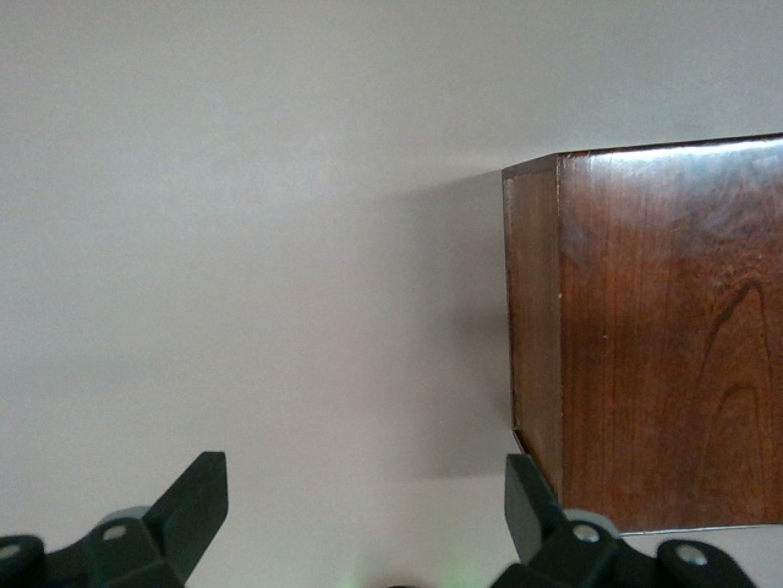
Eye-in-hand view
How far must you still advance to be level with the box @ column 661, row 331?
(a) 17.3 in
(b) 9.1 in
(b)

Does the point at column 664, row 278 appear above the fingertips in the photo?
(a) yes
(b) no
(a)

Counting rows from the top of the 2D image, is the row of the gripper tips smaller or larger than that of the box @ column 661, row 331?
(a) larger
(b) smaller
(a)

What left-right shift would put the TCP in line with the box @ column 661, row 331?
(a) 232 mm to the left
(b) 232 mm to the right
(b)

